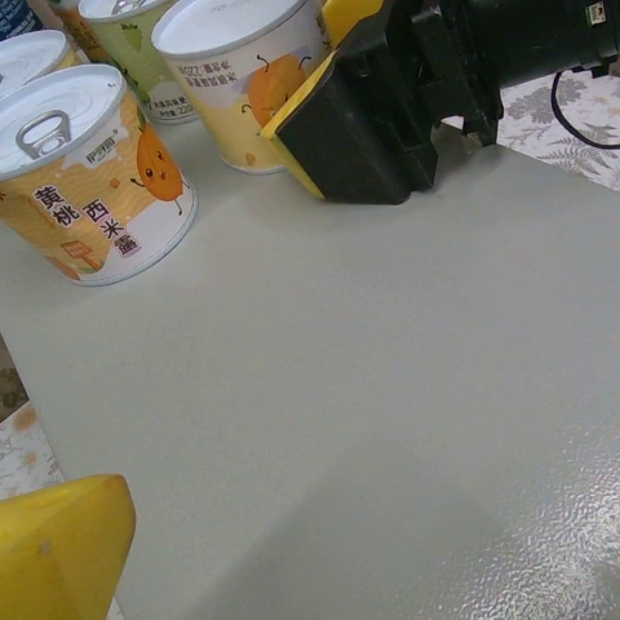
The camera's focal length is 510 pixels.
Q: Estimate how far from the lens the pull-tab tin at (79, 175) is. Tell me briefly.
A: Looks like 7.4 inches.
Q: how far to strafe and how far to raise or lower to aim at the plain-lidded tin at (233, 65)
Answer in a sentence.
A: You'd go 2.3 inches left and 2.9 inches up.
Q: In the left-right direction, how far is the pull-tab tin at (79, 175) from the fingers? Reply in plain English.
A: 4.4 inches left to line up with the pull-tab tin at (79, 175).
Q: Distance the end effector must still advance to draw level with the plain-lidded tin at (233, 65)? Tell me briefly.
A: Looks like 6.0 inches.
